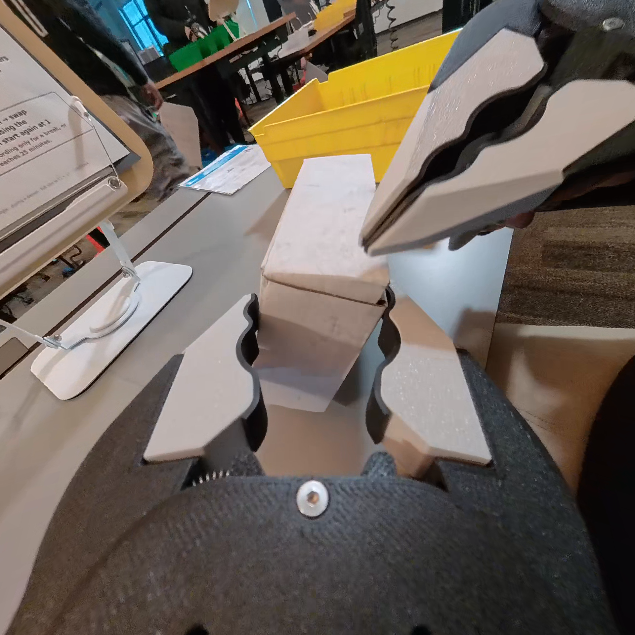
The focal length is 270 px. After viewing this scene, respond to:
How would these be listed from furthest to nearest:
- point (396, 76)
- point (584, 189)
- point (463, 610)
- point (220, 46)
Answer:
point (220, 46) > point (396, 76) > point (584, 189) > point (463, 610)

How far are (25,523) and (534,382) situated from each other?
0.46m

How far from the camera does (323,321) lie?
120 millimetres

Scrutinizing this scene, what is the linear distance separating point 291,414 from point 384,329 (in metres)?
0.13

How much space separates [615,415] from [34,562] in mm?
438

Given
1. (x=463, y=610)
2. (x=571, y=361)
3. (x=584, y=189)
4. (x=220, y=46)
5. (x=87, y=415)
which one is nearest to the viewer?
(x=463, y=610)

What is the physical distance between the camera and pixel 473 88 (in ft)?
0.33

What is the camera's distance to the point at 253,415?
0.233ft

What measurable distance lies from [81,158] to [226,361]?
1.115 feet

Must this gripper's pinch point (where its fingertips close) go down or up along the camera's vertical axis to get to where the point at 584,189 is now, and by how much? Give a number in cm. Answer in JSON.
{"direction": "up", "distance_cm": 3.5}

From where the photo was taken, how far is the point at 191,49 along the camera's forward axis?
2023 mm

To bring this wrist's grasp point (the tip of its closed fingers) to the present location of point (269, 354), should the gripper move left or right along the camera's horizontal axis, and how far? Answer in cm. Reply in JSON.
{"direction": "left", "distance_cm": 2.5}

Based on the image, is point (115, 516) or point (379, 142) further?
point (379, 142)

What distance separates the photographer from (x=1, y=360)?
1.405ft

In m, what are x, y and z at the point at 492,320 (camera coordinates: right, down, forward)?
(0.133, 0.002, 0.202)

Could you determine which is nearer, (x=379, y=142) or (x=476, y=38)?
(x=476, y=38)

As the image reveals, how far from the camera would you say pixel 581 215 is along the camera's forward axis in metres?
1.13

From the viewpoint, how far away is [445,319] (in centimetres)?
21.6

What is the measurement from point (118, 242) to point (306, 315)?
0.37 meters

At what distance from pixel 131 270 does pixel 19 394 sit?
0.21m

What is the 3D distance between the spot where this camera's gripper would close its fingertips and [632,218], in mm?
1565

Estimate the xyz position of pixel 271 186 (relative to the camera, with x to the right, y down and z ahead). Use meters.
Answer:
(-0.089, -0.253, 0.515)

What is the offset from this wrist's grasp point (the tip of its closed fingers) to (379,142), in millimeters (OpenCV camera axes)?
(78, -205, 182)

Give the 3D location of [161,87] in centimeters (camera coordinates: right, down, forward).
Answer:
(-116.0, -171.3, 198.1)

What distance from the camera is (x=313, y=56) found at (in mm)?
3039

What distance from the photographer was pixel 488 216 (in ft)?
0.31

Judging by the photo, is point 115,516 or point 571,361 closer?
point 115,516
